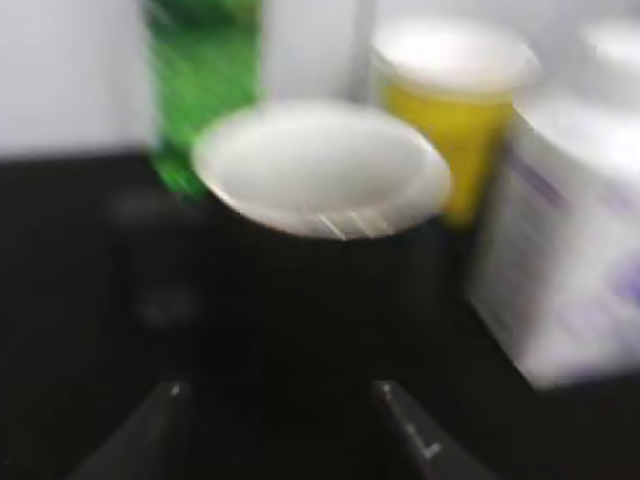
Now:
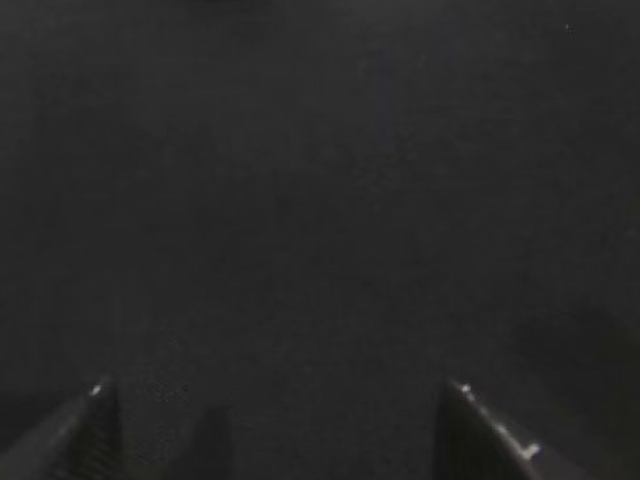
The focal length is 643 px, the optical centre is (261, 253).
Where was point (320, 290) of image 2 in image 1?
out of view
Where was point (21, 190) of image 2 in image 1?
out of view
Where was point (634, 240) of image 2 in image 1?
out of view
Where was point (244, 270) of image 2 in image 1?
out of view
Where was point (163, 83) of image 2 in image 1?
out of view
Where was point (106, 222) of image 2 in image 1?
out of view
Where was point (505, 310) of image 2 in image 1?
out of view
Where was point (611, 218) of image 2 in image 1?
out of view
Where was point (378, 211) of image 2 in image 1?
out of view
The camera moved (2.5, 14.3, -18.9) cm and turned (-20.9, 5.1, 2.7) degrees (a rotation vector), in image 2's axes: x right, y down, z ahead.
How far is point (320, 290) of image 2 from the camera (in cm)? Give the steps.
Match in image 1: out of view, so can't triangulate
Estimated depth ≈ 31.0 cm
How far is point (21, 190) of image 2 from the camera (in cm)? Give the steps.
Match in image 1: out of view, so can't triangulate
Estimated depth ≈ 33.7 cm
